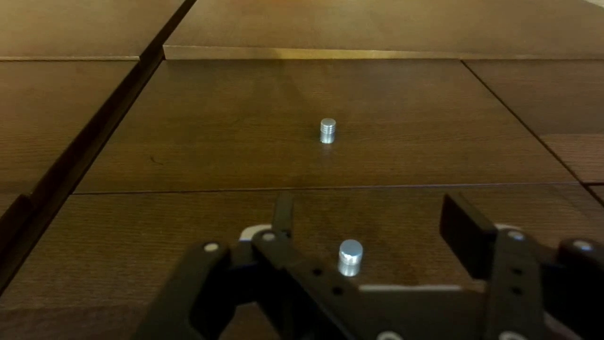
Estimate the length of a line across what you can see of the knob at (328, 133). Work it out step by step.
Actual size ≈ 2.0 cm
Endpoints: (328, 118), (328, 143)
Size in pixels = 143 − 118 = 25 px
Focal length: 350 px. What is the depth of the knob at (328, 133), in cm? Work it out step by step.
Depth = focal length × actual size ÷ size in pixels = 350 × 2.0 ÷ 25 = 28.0 cm
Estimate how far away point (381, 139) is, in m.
0.286
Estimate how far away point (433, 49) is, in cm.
41.9
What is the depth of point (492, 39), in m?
0.453
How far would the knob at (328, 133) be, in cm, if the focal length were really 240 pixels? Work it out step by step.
Depth = focal length × actual size ÷ size in pixels = 240 × 2.0 ÷ 25 = 19.2 cm
